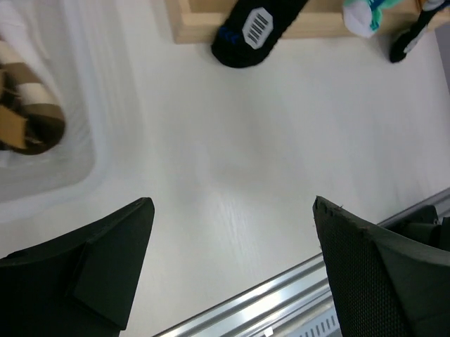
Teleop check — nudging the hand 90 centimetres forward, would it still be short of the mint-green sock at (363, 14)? Nope
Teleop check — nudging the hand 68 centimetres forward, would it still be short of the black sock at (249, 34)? Nope
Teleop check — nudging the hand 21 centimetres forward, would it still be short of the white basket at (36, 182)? Nope
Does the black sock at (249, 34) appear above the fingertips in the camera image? Yep.
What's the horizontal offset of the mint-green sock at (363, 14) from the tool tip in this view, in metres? Roughly 0.21 metres right.
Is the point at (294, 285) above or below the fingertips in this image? In the image, the point at (294, 285) is below the fingertips.
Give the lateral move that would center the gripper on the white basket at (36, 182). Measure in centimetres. Estimate: 22 centimetres left.
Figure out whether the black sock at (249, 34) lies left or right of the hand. My answer: right.
